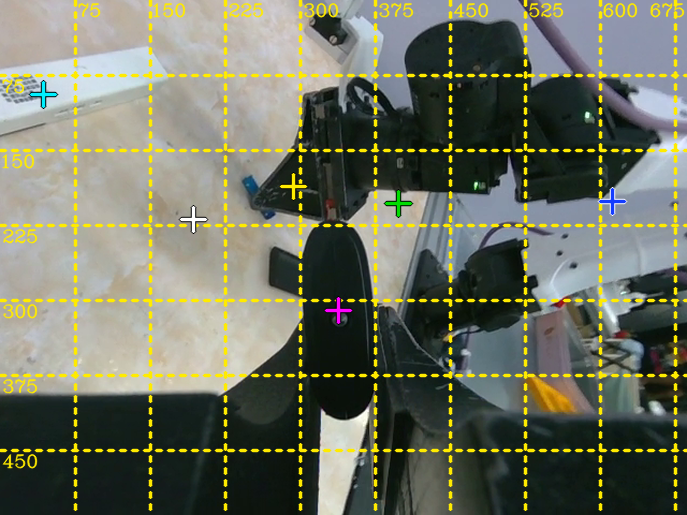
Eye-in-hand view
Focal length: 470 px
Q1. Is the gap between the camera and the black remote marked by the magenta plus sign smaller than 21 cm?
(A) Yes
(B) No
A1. (A) Yes

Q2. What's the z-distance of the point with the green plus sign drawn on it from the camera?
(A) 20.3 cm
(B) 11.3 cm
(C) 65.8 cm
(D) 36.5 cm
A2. (C) 65.8 cm

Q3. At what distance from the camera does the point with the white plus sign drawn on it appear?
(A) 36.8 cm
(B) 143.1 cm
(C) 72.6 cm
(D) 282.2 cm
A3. (A) 36.8 cm

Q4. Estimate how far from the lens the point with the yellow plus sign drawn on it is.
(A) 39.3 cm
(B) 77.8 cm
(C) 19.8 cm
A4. (A) 39.3 cm

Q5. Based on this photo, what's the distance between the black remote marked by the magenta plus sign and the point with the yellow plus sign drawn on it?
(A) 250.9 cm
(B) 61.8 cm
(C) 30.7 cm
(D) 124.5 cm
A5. (C) 30.7 cm

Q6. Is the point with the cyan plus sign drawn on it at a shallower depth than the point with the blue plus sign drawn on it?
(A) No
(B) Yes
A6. (B) Yes

